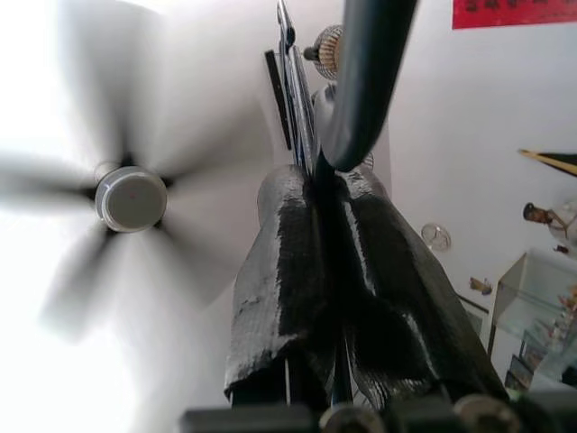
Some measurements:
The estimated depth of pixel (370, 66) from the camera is 5.6 cm.
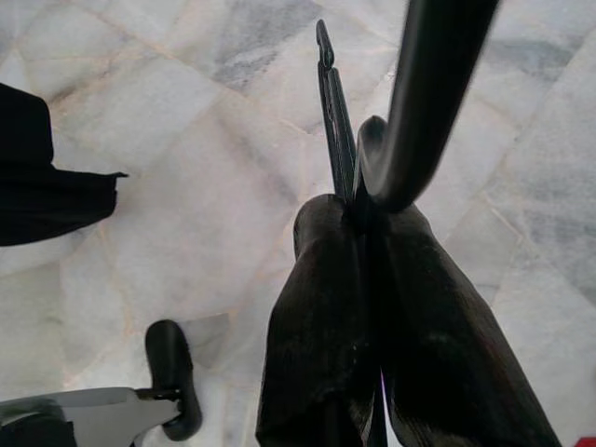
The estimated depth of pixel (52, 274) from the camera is 66.3 cm.
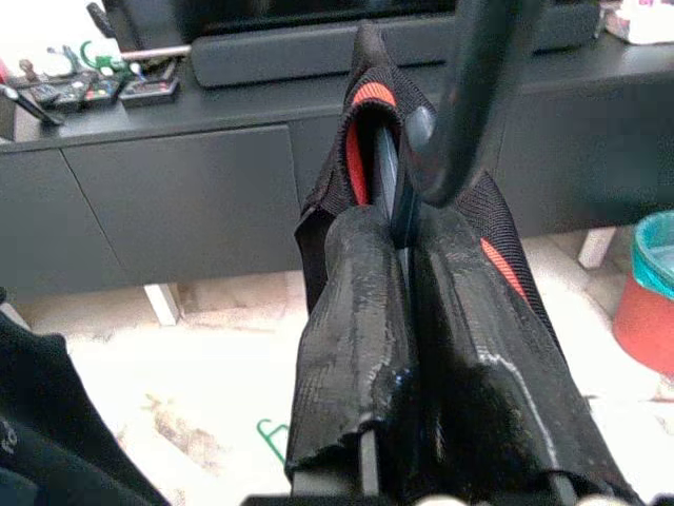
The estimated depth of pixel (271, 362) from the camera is 92.3 cm.
